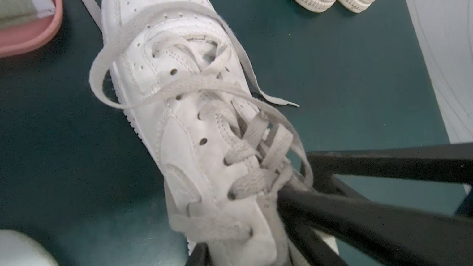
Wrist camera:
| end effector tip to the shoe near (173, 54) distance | 10 centimetres. |
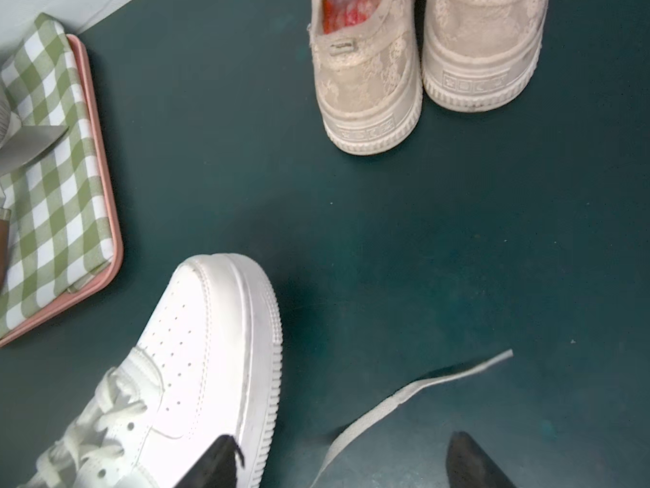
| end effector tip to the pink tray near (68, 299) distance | 35 centimetres. |
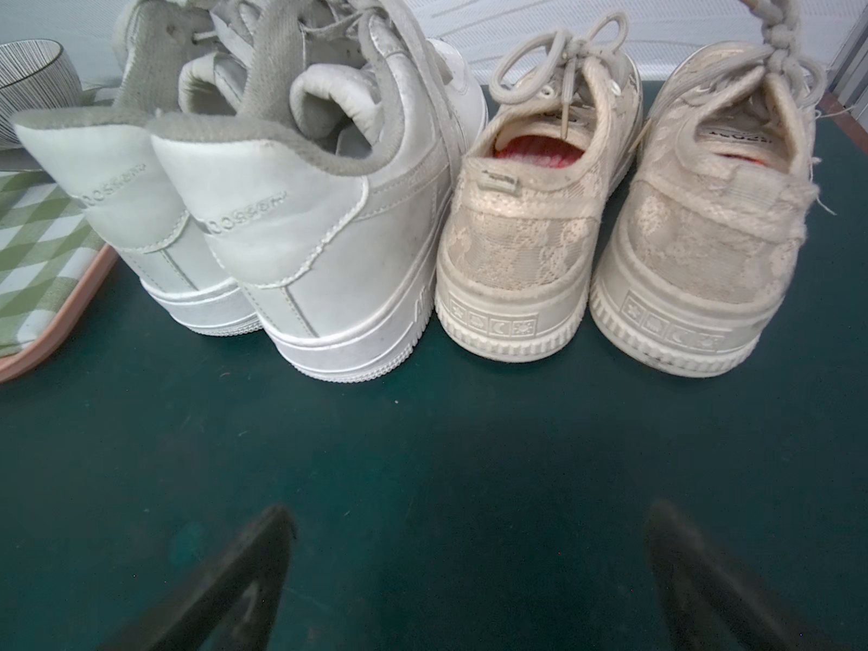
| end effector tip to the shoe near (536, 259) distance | 10 centimetres. |
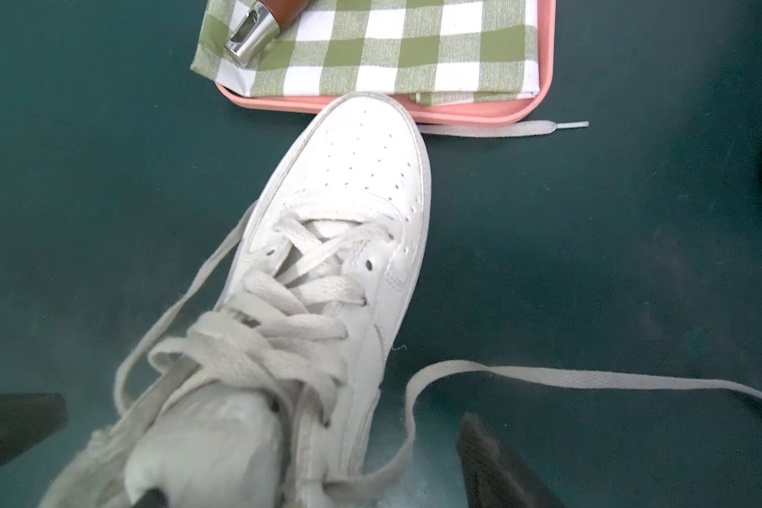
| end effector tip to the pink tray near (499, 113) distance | 19 centimetres. |
